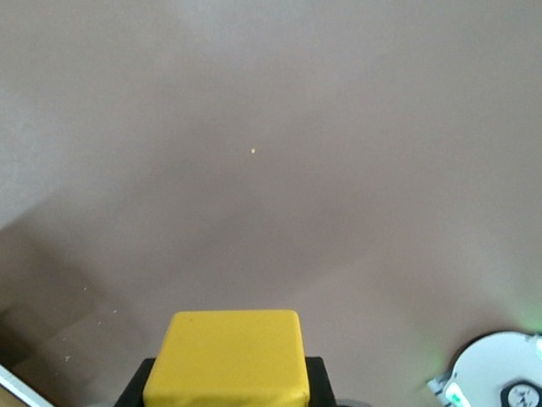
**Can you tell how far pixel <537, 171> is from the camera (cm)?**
Estimated at 57.4 cm.

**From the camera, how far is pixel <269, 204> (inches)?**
Around 22.3 in.

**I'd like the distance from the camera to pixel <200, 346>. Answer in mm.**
147 mm.

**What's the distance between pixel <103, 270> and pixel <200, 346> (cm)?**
Roughly 49.2 cm in a straight line.

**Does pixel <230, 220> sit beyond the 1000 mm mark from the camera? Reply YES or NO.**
NO

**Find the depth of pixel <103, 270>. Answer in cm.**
Approximately 58.8 cm.

